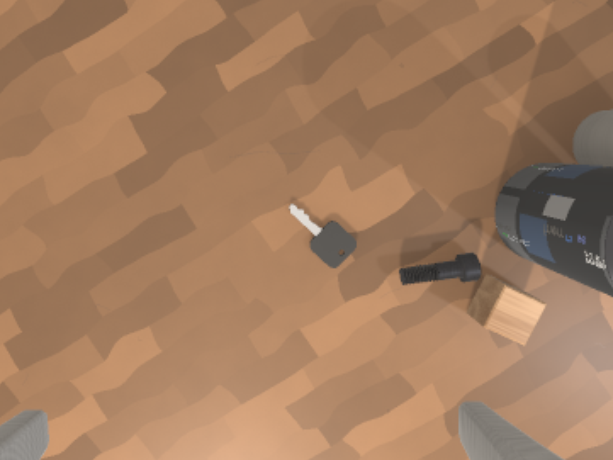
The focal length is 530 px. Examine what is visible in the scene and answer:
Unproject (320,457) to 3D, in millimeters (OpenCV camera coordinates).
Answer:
(9, 159, 380)

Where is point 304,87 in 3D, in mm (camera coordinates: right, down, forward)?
(-1, -93, 338)

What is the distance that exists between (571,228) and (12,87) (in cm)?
33.5

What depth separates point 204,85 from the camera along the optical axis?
0.333 m

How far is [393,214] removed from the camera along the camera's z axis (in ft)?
1.170

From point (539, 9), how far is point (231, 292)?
0.272 meters

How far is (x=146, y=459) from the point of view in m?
0.370

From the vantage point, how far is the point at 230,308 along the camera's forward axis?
0.358 m

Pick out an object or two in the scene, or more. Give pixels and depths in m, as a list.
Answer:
- key [326,240]: 0.352 m
- block [506,309]: 0.342 m
- bolt [444,270]: 0.350 m

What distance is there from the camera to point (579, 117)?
1.170 ft

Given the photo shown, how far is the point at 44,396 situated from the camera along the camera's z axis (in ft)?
1.172

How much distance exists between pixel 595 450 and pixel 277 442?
0.225 meters

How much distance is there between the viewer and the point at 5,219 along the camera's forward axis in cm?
33.6

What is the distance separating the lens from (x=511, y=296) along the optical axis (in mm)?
341
